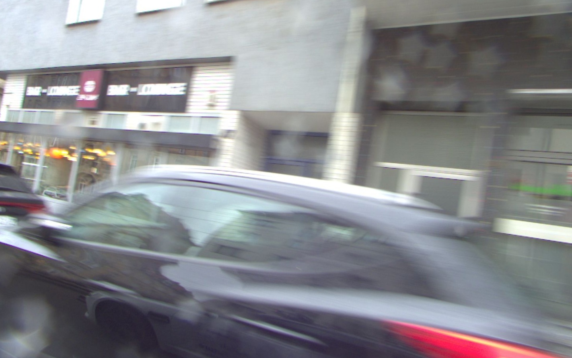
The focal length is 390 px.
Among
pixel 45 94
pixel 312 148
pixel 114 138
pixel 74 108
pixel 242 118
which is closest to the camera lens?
pixel 242 118

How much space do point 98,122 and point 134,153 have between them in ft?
6.16

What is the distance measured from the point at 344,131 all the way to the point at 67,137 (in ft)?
24.6

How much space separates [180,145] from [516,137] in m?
5.83

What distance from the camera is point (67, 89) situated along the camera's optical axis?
10666 mm

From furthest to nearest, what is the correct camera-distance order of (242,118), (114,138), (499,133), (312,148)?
(114,138), (312,148), (242,118), (499,133)

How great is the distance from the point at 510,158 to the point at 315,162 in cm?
336

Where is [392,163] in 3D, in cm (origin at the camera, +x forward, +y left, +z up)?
(695, -180, 25)

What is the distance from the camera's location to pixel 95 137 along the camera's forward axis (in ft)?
30.0

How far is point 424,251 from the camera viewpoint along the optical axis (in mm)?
1544

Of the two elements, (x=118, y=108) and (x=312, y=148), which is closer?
(x=312, y=148)

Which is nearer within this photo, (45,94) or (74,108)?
(74,108)

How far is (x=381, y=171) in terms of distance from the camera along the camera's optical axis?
25.9ft

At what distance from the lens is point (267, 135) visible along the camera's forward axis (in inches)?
344

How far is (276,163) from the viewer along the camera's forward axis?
8548 mm

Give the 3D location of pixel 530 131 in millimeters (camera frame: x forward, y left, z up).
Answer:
(7488, -4351, 801)

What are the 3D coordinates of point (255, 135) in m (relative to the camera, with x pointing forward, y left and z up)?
(8.29, 0.65, 0.86)

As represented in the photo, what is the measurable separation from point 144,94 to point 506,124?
291 inches

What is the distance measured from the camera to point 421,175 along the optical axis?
678cm

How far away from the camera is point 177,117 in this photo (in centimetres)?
869

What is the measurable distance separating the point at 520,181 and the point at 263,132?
479 cm

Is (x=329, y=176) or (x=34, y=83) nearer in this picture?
(x=329, y=176)

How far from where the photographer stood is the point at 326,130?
7.96m
